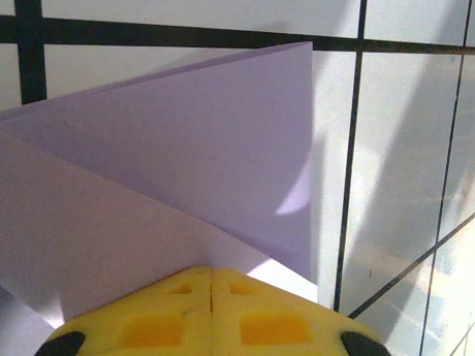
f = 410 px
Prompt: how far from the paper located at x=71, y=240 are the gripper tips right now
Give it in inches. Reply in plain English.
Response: The gap is 1.5 inches.

